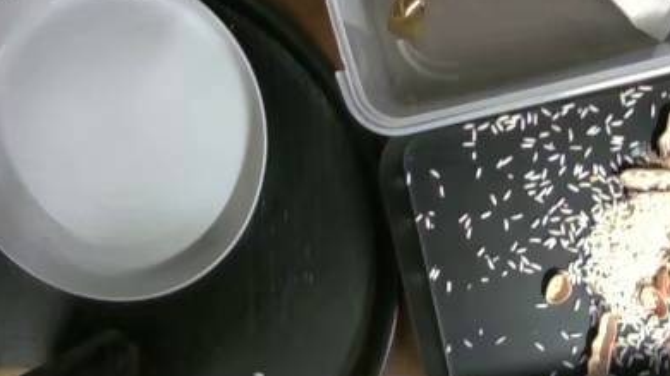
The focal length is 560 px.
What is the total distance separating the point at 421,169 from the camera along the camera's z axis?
0.315m

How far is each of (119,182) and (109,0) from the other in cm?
10.5

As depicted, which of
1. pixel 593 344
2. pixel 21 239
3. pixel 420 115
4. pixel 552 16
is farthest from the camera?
pixel 21 239

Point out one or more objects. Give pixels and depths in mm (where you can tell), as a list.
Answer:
- round tray (267,366): 352 mm
- clear tub (353,69)

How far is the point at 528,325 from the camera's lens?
31.9 centimetres

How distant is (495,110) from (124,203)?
23.6 centimetres

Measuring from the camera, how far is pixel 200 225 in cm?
34.1

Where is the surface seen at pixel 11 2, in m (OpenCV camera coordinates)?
(-0.175, -0.101, 0.318)

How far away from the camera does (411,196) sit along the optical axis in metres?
0.319

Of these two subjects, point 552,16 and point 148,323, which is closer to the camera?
point 552,16

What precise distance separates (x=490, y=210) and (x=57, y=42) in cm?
26.8

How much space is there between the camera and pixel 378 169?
0.999 feet

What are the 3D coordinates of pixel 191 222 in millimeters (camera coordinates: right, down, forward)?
(-83, 20, 342)

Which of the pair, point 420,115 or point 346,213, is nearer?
point 420,115

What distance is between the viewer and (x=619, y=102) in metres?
0.288

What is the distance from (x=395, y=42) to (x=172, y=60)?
129 millimetres

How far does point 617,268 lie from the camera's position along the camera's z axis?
0.302m

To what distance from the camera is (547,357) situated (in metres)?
0.320
